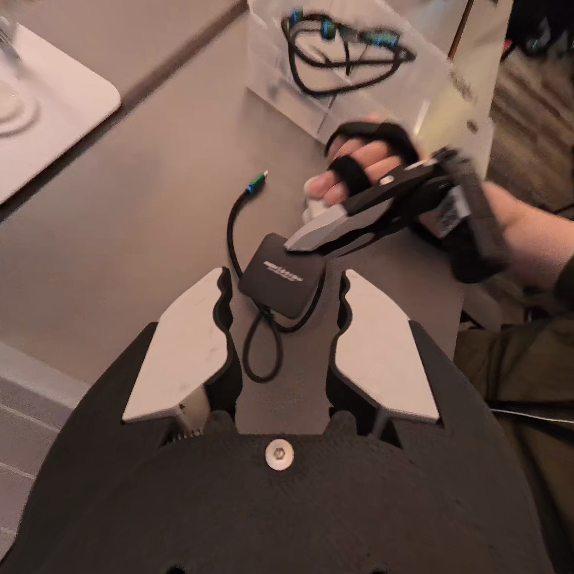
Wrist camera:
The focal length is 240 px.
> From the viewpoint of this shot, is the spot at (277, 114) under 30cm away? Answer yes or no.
no
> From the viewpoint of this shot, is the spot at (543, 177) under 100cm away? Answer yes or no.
no
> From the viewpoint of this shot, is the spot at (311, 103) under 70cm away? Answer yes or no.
yes
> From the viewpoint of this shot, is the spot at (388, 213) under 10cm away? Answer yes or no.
no
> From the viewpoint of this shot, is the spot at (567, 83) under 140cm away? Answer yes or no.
no
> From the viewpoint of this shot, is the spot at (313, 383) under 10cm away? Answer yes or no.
no
